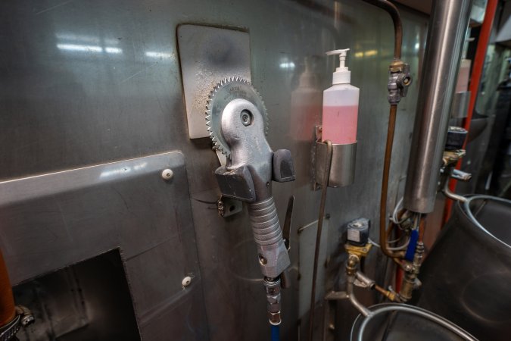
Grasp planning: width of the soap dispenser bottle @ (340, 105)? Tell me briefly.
Just about 2.8 inches.
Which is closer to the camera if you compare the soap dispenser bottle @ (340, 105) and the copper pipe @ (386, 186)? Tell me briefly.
Going with the soap dispenser bottle.
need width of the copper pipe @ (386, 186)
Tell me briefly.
Maybe 0.6 inches.
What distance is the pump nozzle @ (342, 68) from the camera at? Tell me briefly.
Somewhere near 22.1 inches.
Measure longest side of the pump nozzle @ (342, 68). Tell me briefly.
around 2.6 inches
